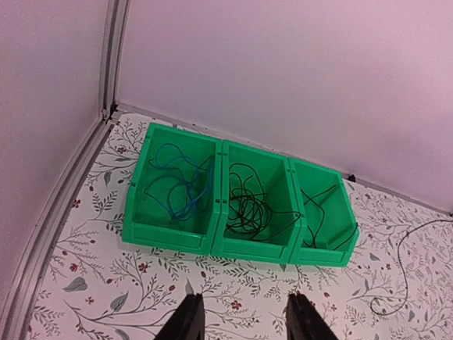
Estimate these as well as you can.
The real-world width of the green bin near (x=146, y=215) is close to 11.7 cm.
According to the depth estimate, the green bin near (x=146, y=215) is 37.5 cm from the camera.
